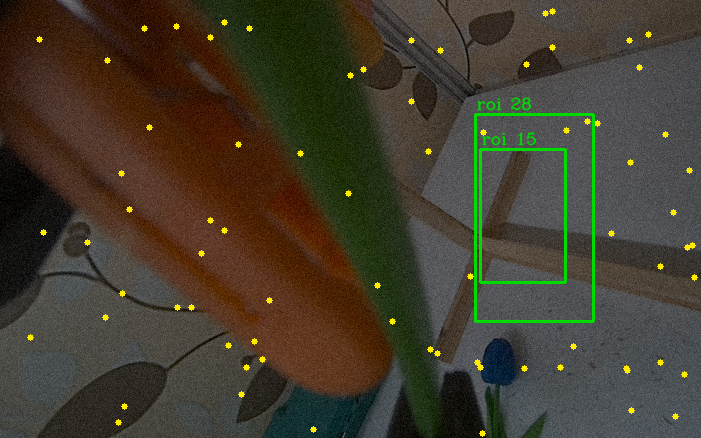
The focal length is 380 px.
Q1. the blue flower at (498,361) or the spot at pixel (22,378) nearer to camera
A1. blue flower at (498,361)

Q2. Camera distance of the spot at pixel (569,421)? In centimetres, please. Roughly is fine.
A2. 30

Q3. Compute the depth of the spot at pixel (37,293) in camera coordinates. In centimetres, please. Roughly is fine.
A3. 58

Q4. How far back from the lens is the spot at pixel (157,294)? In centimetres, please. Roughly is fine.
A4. 62

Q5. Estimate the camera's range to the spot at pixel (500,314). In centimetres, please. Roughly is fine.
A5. 41

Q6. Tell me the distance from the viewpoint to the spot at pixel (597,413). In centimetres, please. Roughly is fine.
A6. 28

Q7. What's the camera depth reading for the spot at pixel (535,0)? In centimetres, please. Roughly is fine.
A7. 42

